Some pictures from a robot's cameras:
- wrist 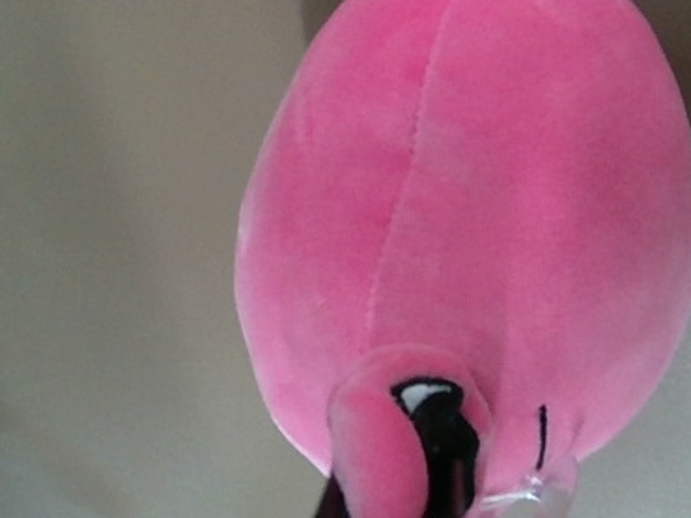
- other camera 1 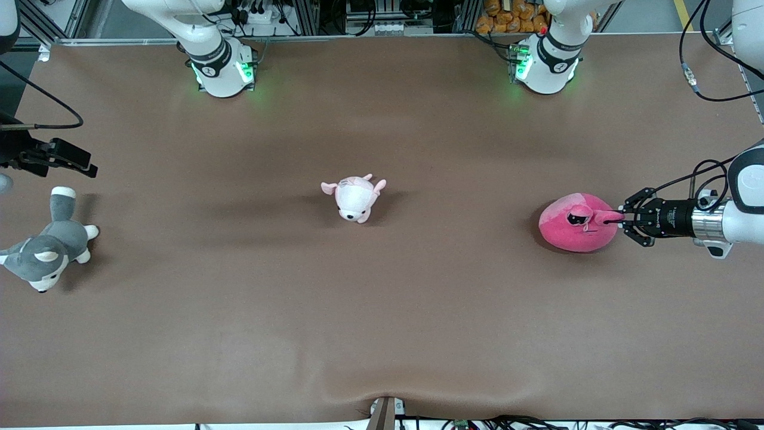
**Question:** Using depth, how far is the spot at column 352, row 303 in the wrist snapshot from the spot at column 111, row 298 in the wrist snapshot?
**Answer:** 34.0 centimetres.

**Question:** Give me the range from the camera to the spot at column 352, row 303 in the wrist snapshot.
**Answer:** 16.4 centimetres.

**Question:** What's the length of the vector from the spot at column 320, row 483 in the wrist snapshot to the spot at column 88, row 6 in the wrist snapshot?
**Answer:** 32.0 centimetres.

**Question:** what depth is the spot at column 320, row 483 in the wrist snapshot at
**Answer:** 49.1 centimetres.

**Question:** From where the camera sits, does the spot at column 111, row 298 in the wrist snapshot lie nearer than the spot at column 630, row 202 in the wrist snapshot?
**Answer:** No.

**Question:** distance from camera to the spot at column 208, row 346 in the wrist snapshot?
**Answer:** 45.2 centimetres.

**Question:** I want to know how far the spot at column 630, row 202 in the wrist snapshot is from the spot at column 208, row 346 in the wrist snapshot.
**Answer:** 32.8 centimetres.

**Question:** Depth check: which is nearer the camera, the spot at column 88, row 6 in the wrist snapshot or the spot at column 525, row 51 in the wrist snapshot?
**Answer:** The spot at column 525, row 51 in the wrist snapshot.

